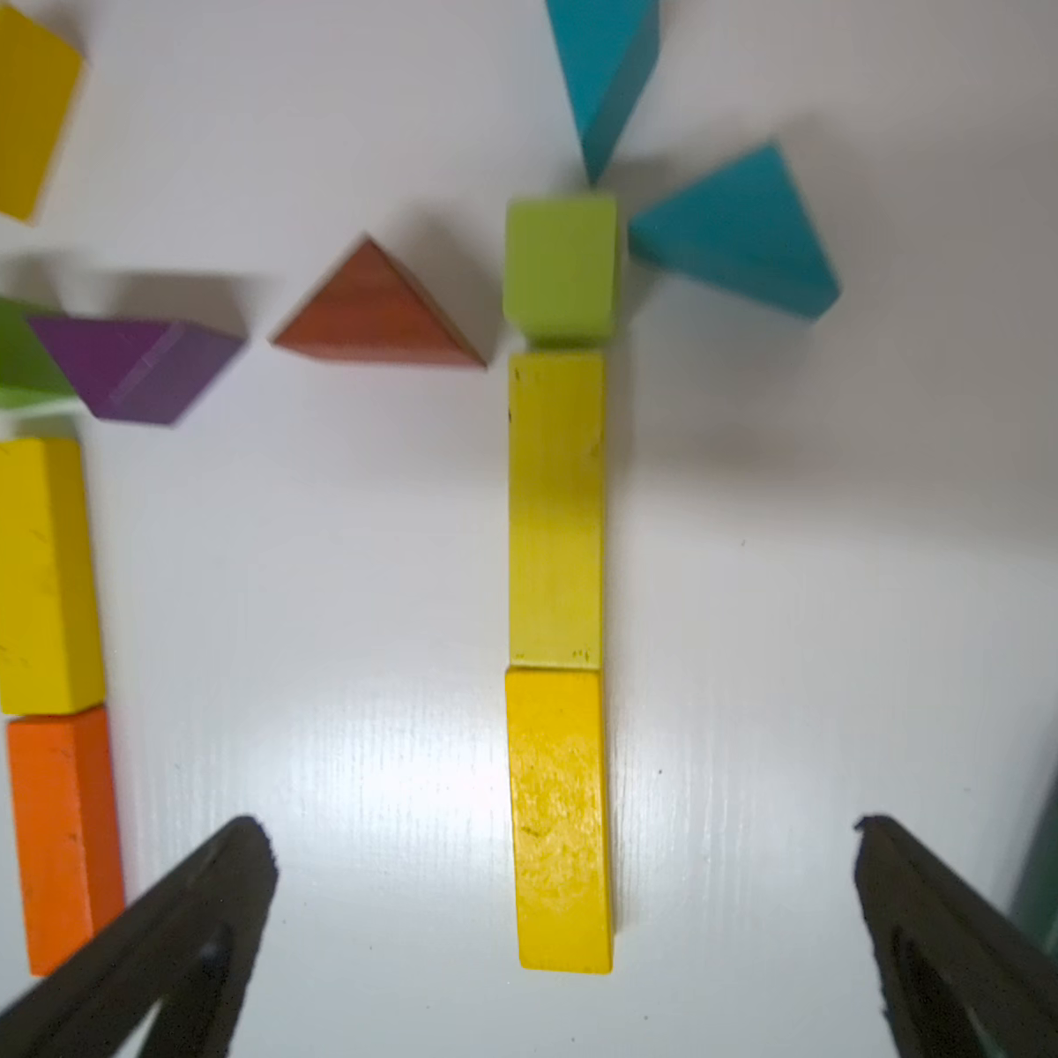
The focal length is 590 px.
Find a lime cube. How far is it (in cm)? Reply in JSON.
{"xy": [561, 266], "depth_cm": 16.7}
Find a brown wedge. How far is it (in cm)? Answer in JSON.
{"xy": [380, 311], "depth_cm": 17.3}
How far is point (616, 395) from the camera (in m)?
0.20
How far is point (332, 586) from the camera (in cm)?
21.1
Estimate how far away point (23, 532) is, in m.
0.21
